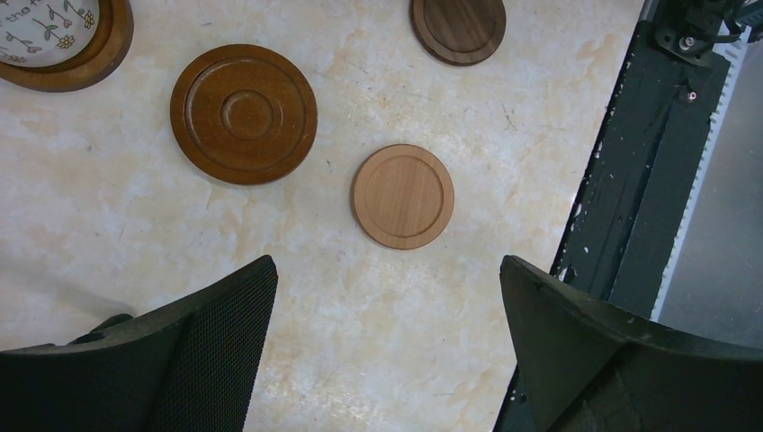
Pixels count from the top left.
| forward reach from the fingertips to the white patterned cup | 160 millimeters |
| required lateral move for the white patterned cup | Left |
